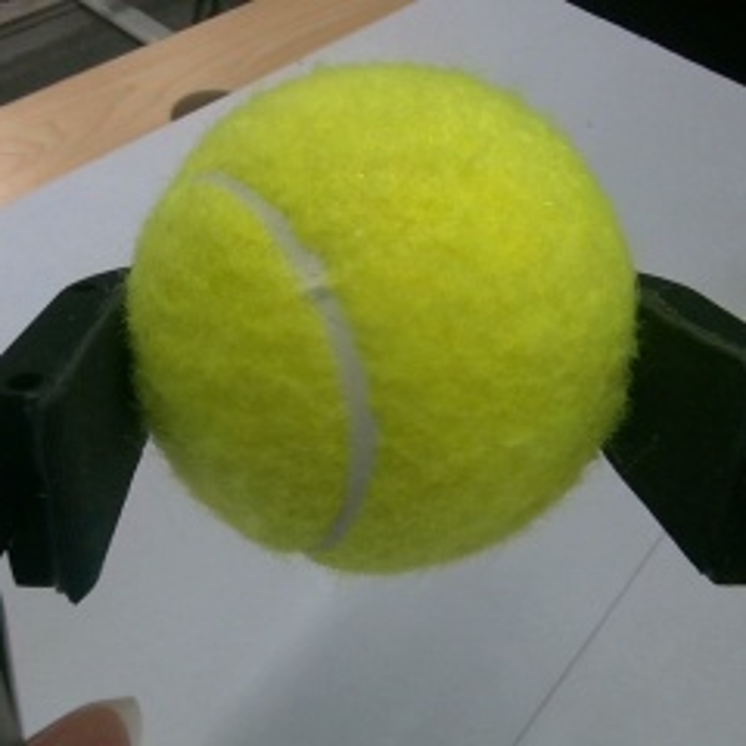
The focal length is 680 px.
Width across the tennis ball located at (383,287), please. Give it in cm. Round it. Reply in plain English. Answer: The estimated width of the tennis ball located at (383,287) is 7 centimeters.
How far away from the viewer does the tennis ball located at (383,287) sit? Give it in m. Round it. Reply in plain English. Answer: Along the camera's viewing axis, the tennis ball located at (383,287) is 0.08 meters out.
